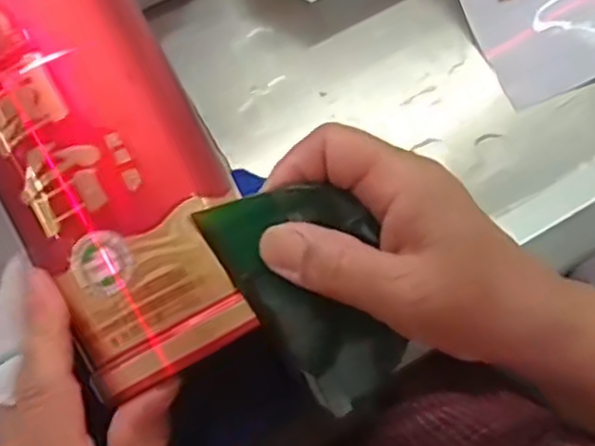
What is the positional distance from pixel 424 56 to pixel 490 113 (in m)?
0.05

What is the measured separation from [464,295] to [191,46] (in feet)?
0.81

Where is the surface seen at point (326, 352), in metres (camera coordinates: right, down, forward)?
(0.011, 0.050, 0.277)

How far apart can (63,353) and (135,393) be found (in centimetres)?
3.0

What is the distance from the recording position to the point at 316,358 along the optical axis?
277 millimetres

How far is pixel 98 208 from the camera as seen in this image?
0.27 metres

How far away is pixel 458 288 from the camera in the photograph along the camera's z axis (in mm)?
252

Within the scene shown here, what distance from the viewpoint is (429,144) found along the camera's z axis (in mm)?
402

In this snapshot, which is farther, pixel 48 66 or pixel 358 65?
pixel 358 65

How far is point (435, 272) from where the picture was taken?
253 millimetres

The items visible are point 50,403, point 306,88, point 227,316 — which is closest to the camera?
point 50,403

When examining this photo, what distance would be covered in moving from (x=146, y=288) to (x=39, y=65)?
9.1cm

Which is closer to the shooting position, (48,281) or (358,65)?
(48,281)

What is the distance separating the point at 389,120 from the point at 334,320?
170mm

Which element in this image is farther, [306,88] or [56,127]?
[306,88]

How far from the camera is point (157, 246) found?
264mm

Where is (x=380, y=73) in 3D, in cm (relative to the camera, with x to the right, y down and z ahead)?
(4.8, -8.7, 41.8)

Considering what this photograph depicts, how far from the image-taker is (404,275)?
25.4 centimetres

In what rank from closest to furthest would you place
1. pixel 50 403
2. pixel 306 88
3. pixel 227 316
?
pixel 50 403
pixel 227 316
pixel 306 88

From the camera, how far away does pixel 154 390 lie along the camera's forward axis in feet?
0.90

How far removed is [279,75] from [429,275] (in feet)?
0.68

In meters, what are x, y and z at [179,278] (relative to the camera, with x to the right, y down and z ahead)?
(-0.043, 0.020, 0.265)

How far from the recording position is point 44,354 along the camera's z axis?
0.27 meters
